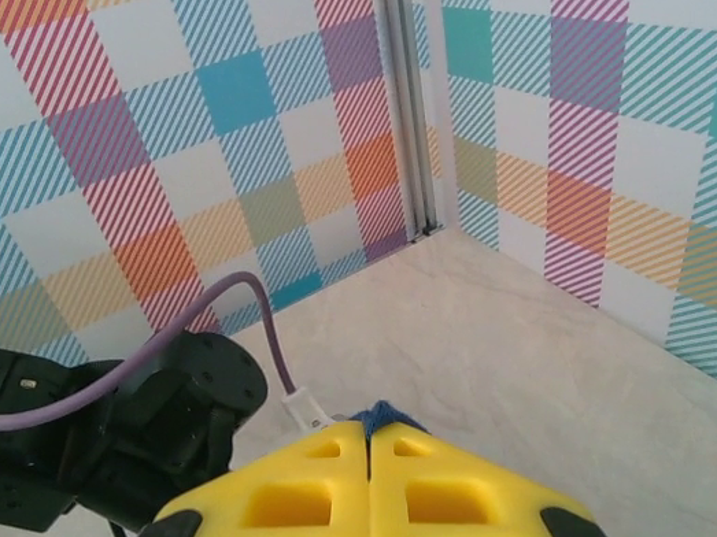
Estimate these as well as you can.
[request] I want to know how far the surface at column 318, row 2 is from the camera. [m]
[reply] The camera is 0.676 m from the surface at column 318, row 2.
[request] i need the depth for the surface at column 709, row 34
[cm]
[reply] Somewhere near 42.1 cm.
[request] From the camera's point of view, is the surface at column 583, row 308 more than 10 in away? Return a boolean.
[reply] True
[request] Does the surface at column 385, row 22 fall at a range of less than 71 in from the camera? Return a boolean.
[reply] True
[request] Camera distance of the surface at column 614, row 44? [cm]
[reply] Its depth is about 49.3 cm.
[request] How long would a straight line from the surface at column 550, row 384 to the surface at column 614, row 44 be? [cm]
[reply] It comes to 35.1 cm.
